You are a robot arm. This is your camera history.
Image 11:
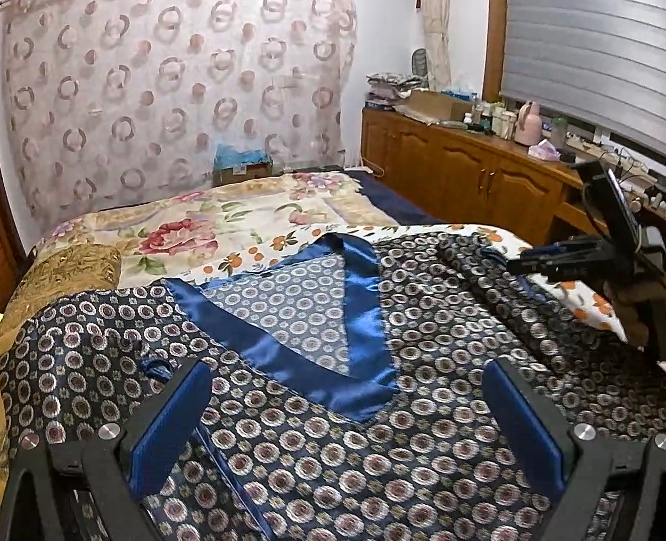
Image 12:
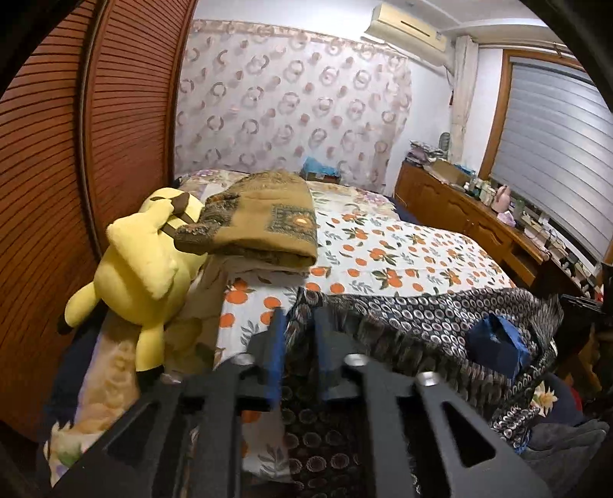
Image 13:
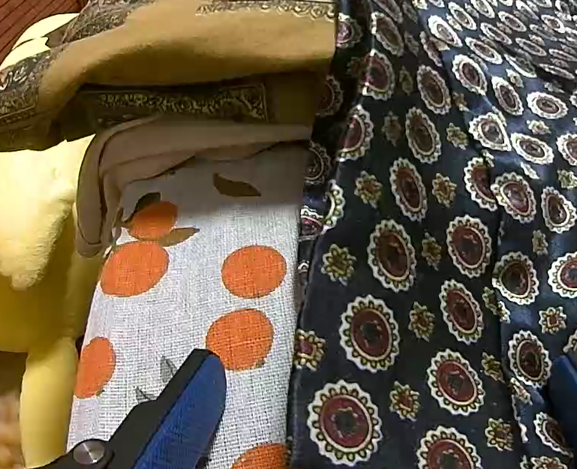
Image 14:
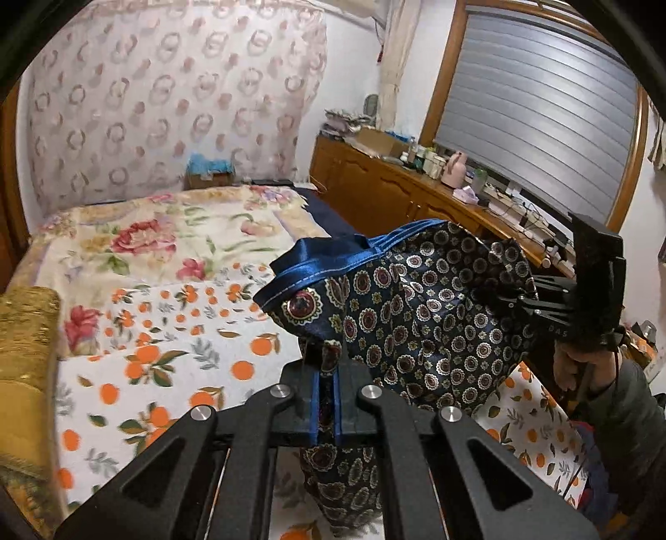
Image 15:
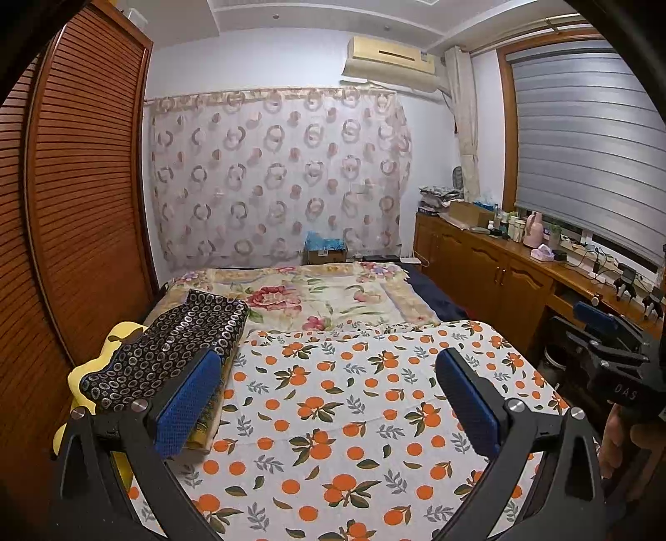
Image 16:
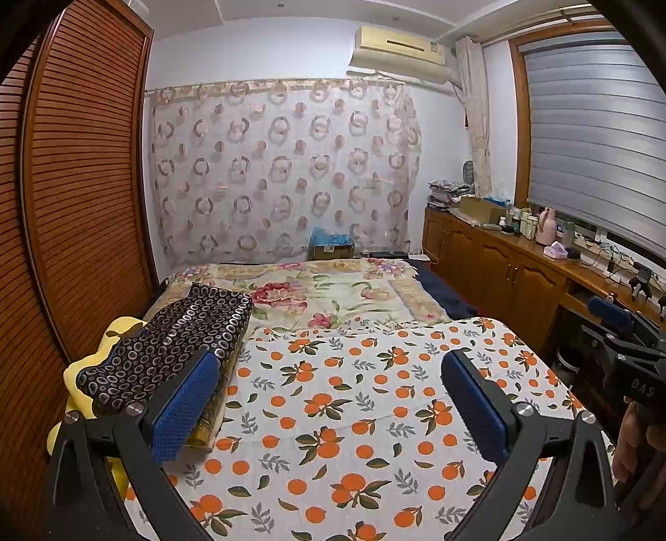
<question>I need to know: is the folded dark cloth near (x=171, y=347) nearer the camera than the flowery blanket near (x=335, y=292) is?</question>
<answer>Yes.</answer>
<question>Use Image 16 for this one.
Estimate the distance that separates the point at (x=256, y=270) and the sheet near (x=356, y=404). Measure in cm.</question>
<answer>113.4 cm.</answer>
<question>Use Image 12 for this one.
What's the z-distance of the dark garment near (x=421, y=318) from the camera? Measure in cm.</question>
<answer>27.1 cm.</answer>
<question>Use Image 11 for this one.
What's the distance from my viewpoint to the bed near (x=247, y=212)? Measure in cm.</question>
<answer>105.8 cm.</answer>
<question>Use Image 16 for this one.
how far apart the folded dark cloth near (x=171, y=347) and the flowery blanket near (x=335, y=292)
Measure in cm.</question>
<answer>87.7 cm.</answer>
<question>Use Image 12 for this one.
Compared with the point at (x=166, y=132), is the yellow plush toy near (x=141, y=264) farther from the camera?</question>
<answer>No.</answer>
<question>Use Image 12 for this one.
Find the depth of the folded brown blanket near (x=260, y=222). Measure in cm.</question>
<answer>31.5 cm.</answer>
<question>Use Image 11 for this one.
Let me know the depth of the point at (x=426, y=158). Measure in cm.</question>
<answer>165.6 cm.</answer>
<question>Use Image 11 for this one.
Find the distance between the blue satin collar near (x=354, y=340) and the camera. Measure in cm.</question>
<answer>28.5 cm.</answer>
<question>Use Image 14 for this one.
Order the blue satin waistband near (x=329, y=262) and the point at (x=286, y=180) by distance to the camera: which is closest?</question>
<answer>The blue satin waistband near (x=329, y=262).</answer>
